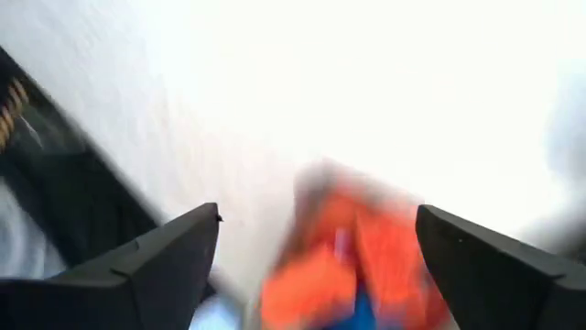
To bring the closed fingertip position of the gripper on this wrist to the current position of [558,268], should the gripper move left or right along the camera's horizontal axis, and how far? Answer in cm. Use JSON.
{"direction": "right", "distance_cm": 4.5}

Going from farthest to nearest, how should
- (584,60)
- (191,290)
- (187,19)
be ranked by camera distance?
1. (187,19)
2. (584,60)
3. (191,290)

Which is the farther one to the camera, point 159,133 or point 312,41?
point 159,133

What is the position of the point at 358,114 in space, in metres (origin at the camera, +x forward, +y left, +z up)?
(0.250, -0.057, 0.042)

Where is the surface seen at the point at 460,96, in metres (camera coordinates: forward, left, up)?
(0.224, -0.129, 0.051)

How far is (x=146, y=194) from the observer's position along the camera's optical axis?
1.085 feet

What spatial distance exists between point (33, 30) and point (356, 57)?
39.7cm

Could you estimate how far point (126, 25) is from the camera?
31.7cm

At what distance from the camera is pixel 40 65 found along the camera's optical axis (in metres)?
0.366

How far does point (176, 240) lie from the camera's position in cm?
7.4

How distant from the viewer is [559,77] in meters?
0.204

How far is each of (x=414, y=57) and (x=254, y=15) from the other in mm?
146

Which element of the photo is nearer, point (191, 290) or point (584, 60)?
point (191, 290)

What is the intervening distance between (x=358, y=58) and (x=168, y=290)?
22.7 centimetres

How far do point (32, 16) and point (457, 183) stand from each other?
50.4 centimetres

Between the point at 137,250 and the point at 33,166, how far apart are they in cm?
44.3

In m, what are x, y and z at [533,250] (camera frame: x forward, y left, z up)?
(0.068, -0.056, -0.020)

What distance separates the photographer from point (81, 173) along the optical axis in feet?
1.179

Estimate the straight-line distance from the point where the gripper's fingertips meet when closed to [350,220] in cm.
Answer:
11.2

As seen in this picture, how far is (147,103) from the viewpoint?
12.52 inches

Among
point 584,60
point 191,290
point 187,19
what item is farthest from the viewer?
point 187,19

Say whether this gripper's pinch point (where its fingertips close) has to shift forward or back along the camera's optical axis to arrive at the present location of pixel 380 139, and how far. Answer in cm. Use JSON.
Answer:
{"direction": "forward", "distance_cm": 13.7}

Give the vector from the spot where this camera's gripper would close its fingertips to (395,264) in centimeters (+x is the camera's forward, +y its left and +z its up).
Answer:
(8.1, -5.7, -4.6)

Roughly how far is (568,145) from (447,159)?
0.077 meters

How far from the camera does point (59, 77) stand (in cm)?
35.7

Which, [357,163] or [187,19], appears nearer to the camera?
[357,163]

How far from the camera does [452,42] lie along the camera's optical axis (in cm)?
22.3
